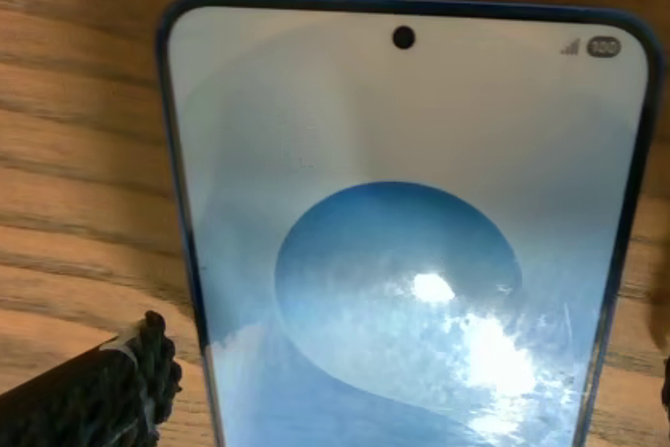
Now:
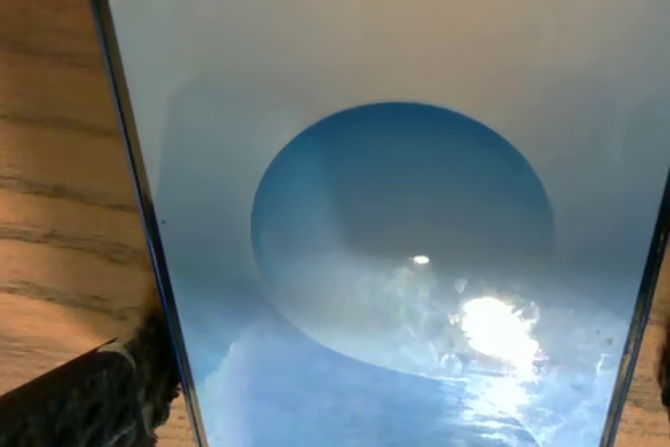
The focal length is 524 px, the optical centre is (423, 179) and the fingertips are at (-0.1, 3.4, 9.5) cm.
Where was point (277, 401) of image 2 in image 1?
[289, 422]
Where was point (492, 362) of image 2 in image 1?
[473, 394]
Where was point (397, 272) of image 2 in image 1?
[393, 315]
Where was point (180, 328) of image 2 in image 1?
[212, 359]
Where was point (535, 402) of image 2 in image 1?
[510, 431]
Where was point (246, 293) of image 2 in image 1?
[268, 329]
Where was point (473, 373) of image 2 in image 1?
[456, 404]
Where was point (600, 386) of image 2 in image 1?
[564, 419]
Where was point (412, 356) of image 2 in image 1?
[404, 387]
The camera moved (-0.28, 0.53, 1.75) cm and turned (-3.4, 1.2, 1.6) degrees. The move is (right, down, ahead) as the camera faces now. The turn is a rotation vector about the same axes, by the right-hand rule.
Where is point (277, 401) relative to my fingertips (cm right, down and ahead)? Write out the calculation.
Match in image 1: (289, 422)
Lens distortion: small, but the point shifts too little to triangulate reliably
Depth ≈ 9.0 cm
Right of the camera = (x - centre x) * depth / focal length = (277 - 423) * 9.0 / 524 = -2.5 cm
Down from the camera = (y - centre y) * depth / focal length = (401 - 179) * 9.0 / 524 = 3.8 cm
From the fingertips = (right, down, depth) - fingertips = (-2.5, 3.8, 9.0) - (-0.1, 3.4, 9.5) = (-2.4, 0.4, -0.5) cm
Between the fingers? maybe
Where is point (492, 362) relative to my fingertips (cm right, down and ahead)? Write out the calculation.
Match in image 1: (473, 394)
Lens distortion: small
Without the rotation = (473, 394) rotated by (3.4, -1.2, -1.6) degrees = (466, 357)
Parallax in x = 466 - 492 = -26 px
Pixels from centre = 466 - 423 = 43 px
Depth = (focal length * move right - pixels from centre * move ahead) / parallax = (524 * (-0.28) - 43 * 1.75) / (-26) = (-146.72 - 75.25) / (-26) = -221.97 / (-26) = 8.5 cm
Right of the camera = (x - centre x) * depth / focal length = (492 - 423) * 8.5 / 524 = 1.1 cm
Down from the camera = (y - centre y) * depth / focal length = (362 - 179) * 8.5 / 524 = 3.0 cm
From the fingertips = (right, down, depth) - fingertips = (1.1, 3.0, 8.5) - (-0.1, 3.4, 9.5) = (1.2, -0.4, -1.0) cm
Between the fingers? yes
